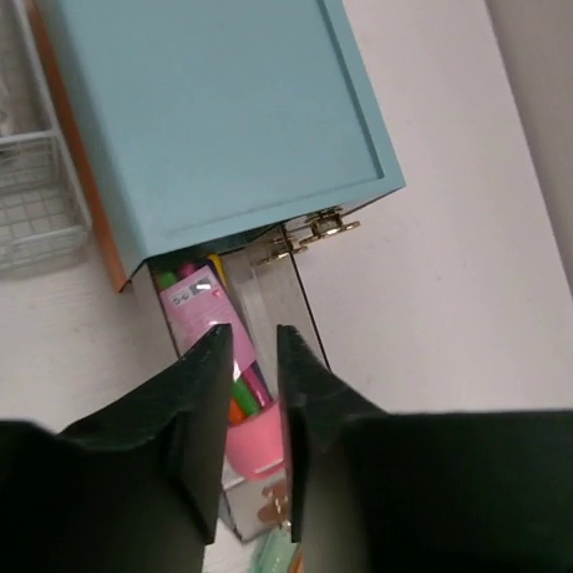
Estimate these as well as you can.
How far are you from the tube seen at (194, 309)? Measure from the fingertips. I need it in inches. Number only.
4.4
